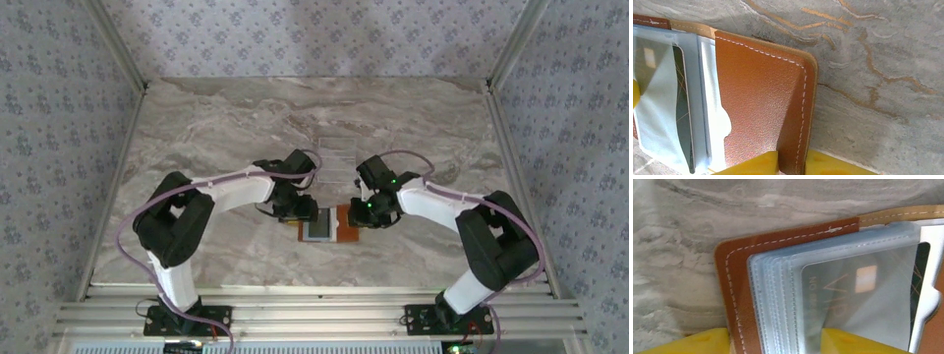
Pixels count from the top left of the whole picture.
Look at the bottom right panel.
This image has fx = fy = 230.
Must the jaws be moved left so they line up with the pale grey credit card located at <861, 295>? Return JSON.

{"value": false}

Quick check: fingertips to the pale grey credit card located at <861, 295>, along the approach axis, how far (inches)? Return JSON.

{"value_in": 0.3}

